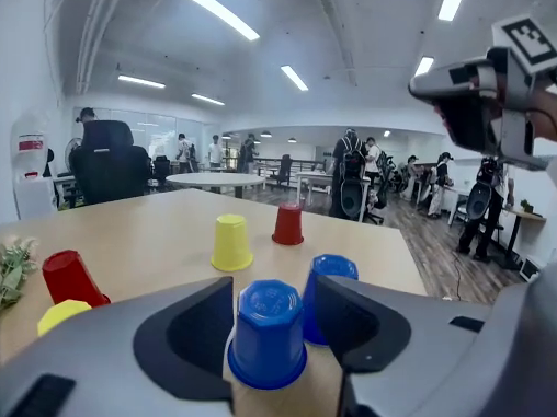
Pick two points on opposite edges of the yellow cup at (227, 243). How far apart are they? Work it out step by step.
True size ≈ 5.5 cm
Opposite edges: (214, 243), (248, 243)
Apparent size = 248 - 214 = 34 px
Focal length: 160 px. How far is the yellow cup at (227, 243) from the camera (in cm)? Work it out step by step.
Depth = focal length × true size / apparent size = 160 × 5.5 / 34 = 25.9 cm
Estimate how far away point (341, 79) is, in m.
3.970
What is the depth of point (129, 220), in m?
0.382
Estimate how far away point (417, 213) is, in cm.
328.9
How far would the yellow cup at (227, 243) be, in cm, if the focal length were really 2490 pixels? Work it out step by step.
Depth = focal length × true size / apparent size = 2490 × 5.5 / 34 = 402.8 cm
